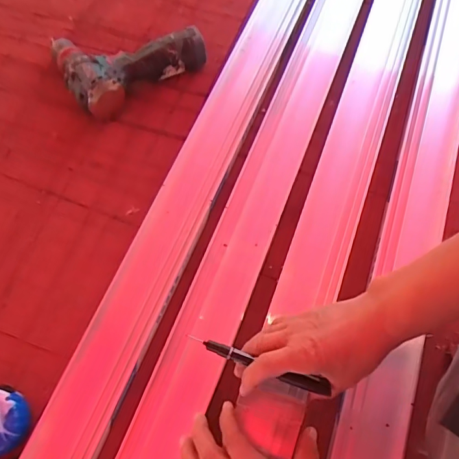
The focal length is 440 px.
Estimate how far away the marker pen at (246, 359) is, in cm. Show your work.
Edge pixels: (205, 347), (331, 389)
Actual size across the line of sight ≈ 13.1 cm
Size in pixels = √((331 - 205)² + (389 - 347)²) = 133 px
Distance = focal length · actual size / size in pixels = 440 · 13.1 / 133 = 43.3 cm
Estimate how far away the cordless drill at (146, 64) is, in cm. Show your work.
Edge pixels: (56, 65), (206, 51)
Actual size across the line of sight ≈ 22.7 cm
Size in pixels = √((206 - 56)² + (65 - 51)²) = 151 px
Distance = focal length · actual size / size in pixels = 440 · 22.7 / 151 = 66.1 cm
